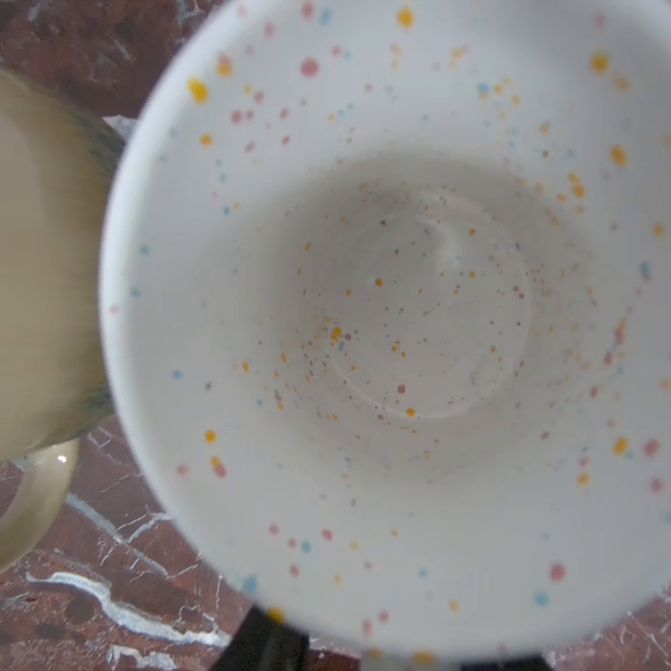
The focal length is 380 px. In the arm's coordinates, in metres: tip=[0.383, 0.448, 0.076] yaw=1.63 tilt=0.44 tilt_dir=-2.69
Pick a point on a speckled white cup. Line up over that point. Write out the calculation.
Speckled white cup: pixel (450, 253)
Where the gripper would land: (397, 457)
Error right in the picture ≈ 0.019 m
Error up in the picture ≈ 0.075 m
Picture right, in the arm's axes = (cos(yaw), sin(yaw)) = (cos(1.63), sin(1.63)) = (-0.059, 0.998)
Picture up, in the arm's axes = (-sin(yaw), cos(yaw)) = (-0.998, -0.059)
Move = error right · picture right + error up · picture up = 0.019 · (-0.059, 0.998) + 0.075 · (-0.998, -0.059) = (-0.076, 0.015) m
Goal = tip + move = (0.383, 0.448) + (-0.076, 0.015) = (0.307, 0.463) m
Distance to move = √((-0.076)² + 0.015²) = 0.077 m
Lined up to begin with (within 0.02 m)? 0.077 ≥ 0.02, so no
